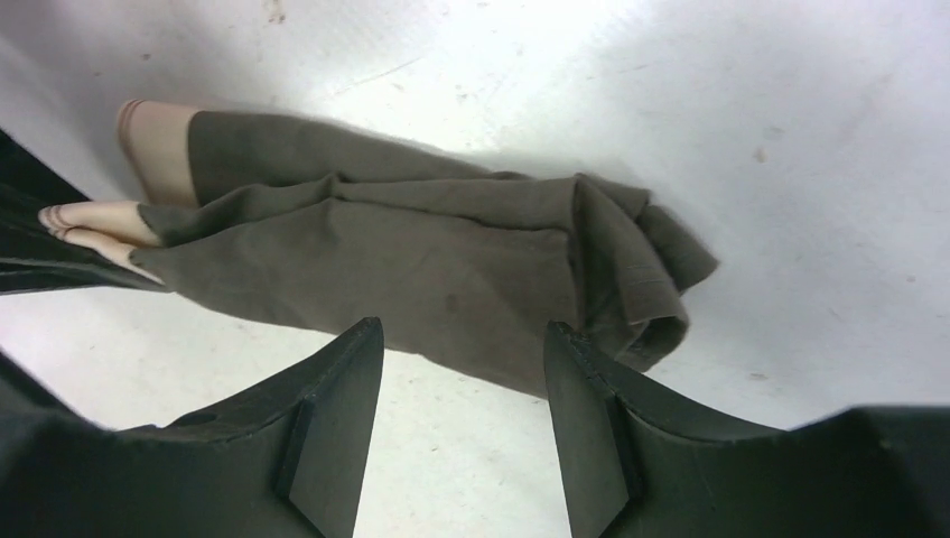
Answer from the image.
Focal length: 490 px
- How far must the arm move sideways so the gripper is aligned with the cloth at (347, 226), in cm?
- Left: 4.8 cm
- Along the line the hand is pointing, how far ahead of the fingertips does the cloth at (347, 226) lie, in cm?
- 6.0 cm
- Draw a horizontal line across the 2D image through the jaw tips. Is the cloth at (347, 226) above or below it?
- Above
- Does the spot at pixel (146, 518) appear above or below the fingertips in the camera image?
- Below
